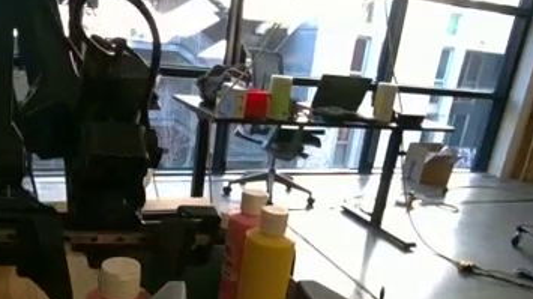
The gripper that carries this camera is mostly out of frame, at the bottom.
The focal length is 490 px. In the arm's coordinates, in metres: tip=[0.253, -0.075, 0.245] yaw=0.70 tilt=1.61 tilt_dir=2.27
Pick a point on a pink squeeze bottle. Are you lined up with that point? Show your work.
Pink squeeze bottle: pixel (245, 220)
Where the gripper would land if lowered vertically: below the image
Error right in the image ≈ 0.042 m
Error up in the image ≈ 0.385 m
Image right, in the arm's axes = (cos(yaw), sin(yaw)) = (cos(0.70), sin(0.70)) = (0.765, 0.644)
Image up, in the arm's axes = (-sin(yaw), cos(yaw)) = (-0.644, 0.765)
Move = error right * image right + error up * image up = 0.042 * (0.765, 0.644) + 0.385 * (-0.644, 0.765) = (-0.216, 0.322) m
Target = tip + move = (0.253, -0.075) + (-0.216, 0.322) = (0.037, 0.247) m
Length of the move = sqrt((-0.216)^2 + 0.322^2) = 0.388 m
Lined up (within 0.02 m)? 0.388 >= 0.02, so no
